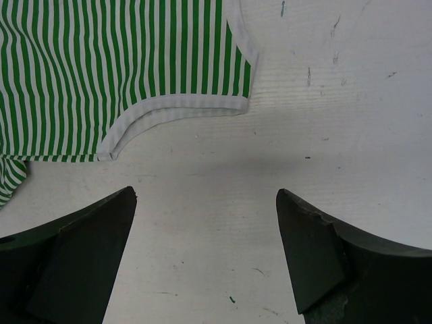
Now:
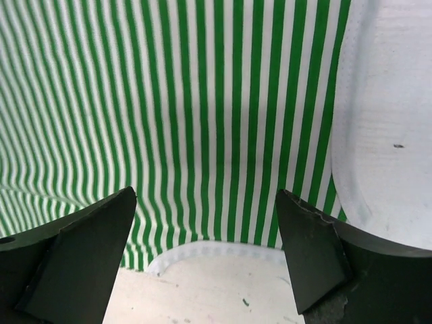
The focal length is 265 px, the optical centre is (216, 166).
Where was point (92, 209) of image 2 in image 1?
on the gripper
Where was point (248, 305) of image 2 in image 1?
[234, 302]
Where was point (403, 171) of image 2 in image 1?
[314, 172]
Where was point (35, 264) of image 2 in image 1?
on the gripper
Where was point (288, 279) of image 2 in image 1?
[261, 269]
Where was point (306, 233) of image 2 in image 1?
on the gripper
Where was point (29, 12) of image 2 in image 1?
[87, 97]
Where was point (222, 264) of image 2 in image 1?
[211, 264]
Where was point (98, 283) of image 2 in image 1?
on the gripper
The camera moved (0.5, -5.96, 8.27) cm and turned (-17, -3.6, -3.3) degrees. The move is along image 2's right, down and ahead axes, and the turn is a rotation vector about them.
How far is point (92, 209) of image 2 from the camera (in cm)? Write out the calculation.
Same point in image 1: it moves with the camera, so can't triangulate
Depth by eye ≈ 10.6 cm
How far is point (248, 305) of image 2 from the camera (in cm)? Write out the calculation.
Same point in image 1: (234, 302)
Lens distortion: small
Corrected for the turn = (234, 302) rotated by (17, 3.6, 3.3) degrees = (243, 215)
Parallax in y = 215 − 305 = -90 px
Pixels from centre = 215 − 166 = 49 px
Depth = (focal length × move down − pixels from centre × move ahead) ÷ parallax = (265 × (-5.96) − 49 × 8.27) ÷ (-90) = (-1579.4 − 405.23) ÷ (-90) = -1984.63 ÷ (-90) = 22.1 cm
